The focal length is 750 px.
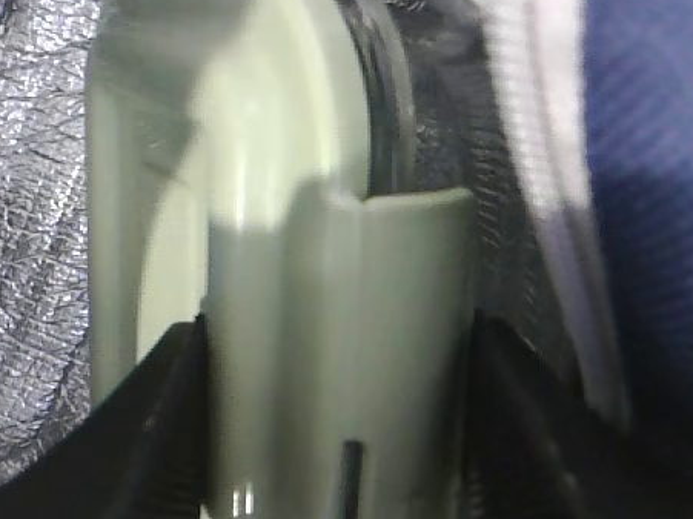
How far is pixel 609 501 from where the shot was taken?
0.072 meters

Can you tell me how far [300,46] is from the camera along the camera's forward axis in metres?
0.101

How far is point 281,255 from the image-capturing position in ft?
0.314

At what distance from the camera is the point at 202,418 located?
0.106 meters

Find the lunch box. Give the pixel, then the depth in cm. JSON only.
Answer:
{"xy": [292, 284], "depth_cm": 9.7}

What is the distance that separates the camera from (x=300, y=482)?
0.343ft

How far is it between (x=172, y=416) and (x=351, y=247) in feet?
0.097

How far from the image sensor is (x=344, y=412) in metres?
0.101

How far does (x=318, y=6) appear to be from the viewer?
10.2cm

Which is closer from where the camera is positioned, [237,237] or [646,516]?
[646,516]

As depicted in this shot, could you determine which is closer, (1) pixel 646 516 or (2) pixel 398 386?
(1) pixel 646 516

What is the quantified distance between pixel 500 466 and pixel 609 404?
0.054 ft

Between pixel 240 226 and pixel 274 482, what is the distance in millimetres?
35

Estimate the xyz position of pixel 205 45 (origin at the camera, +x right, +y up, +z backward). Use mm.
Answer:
(-21, 32, -110)

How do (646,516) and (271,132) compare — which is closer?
(646,516)

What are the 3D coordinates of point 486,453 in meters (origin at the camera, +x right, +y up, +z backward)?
(0.019, -0.026, -0.103)

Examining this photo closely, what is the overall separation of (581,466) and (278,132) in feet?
0.180

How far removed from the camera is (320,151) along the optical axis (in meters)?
0.099
